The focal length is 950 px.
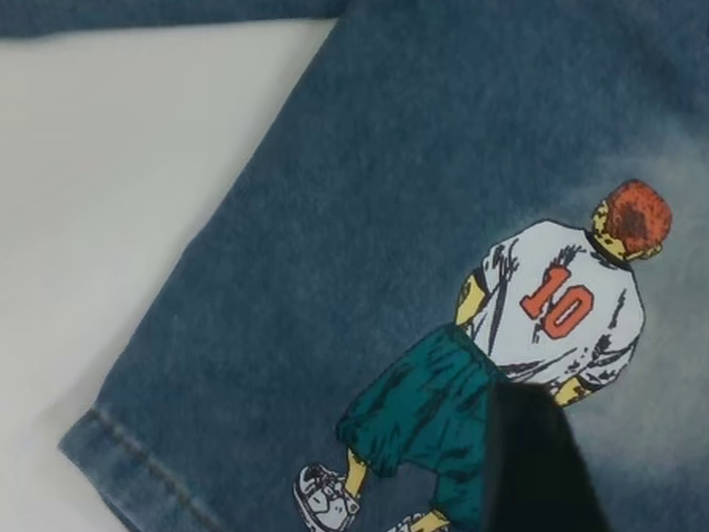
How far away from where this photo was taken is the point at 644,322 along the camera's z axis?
13.61 inches

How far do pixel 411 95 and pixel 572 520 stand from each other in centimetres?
25.9

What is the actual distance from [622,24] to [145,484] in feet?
0.767

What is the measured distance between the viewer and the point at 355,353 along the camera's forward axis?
1.083ft

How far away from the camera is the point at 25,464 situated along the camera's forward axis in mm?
325

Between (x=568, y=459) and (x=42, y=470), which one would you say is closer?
(x=568, y=459)

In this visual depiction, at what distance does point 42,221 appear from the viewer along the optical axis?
1.098ft

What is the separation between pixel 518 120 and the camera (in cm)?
34.2

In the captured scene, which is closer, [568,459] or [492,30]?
[568,459]

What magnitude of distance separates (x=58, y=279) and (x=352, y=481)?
0.124 metres

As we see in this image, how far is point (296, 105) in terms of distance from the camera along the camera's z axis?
33.9 centimetres

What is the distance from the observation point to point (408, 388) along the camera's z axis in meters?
0.330

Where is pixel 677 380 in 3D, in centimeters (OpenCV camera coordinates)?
(11.6, 4.1, 34.8)

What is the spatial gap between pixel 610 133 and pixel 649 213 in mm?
32

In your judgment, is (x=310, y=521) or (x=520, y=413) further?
(x=310, y=521)

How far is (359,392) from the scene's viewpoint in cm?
32.9

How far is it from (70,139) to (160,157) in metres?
0.032

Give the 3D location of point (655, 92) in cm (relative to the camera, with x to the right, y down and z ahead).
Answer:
(10.9, -6.3, 34.8)

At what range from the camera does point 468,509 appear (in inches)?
12.91

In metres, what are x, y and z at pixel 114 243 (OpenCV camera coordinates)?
(-0.085, -0.008, 0.337)

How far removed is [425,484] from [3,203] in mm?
176
